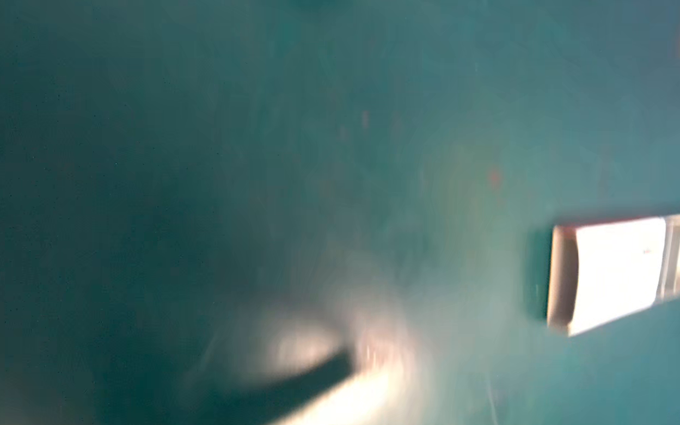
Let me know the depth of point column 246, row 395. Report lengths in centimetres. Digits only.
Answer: 10.0
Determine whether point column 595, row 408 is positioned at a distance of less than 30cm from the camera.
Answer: Yes
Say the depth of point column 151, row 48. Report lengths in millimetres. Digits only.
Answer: 91
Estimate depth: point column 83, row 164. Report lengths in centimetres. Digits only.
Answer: 8.7
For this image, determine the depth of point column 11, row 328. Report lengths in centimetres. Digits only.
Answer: 8.2
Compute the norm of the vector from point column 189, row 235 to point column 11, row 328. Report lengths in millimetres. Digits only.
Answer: 38
